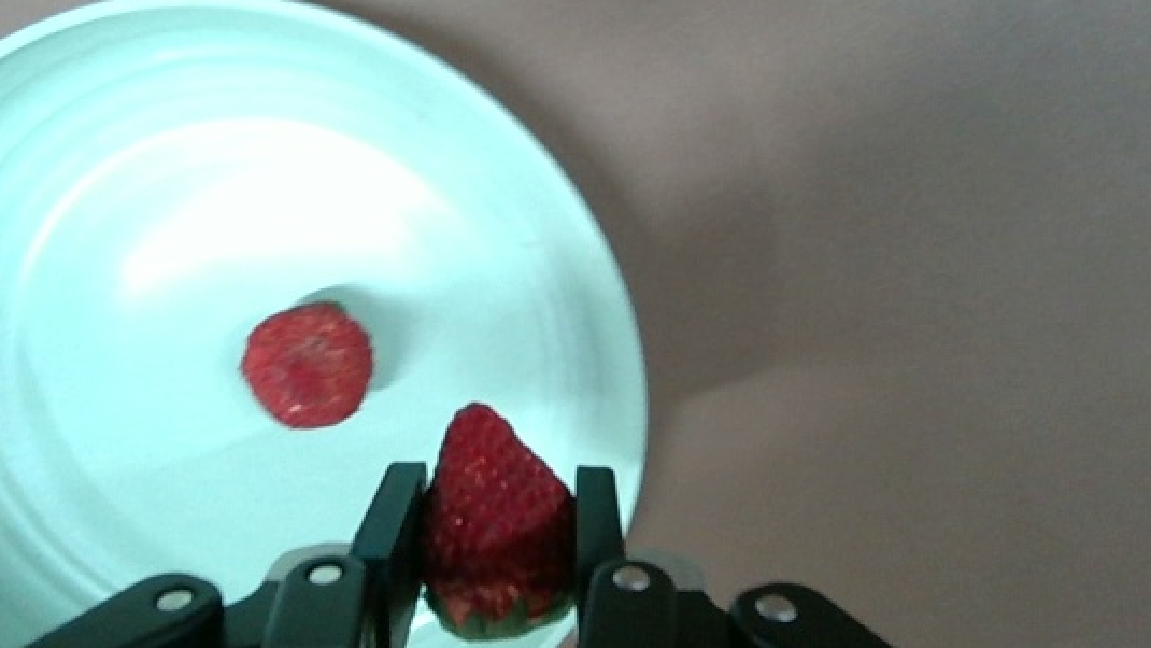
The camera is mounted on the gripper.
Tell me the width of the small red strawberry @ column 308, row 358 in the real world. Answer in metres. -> 0.029 metres or so.
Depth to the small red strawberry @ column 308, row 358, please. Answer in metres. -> 0.195 metres or so.
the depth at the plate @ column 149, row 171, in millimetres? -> 207 millimetres, roughly.
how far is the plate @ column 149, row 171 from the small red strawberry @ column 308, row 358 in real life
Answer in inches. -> The distance is about 2.5 inches.
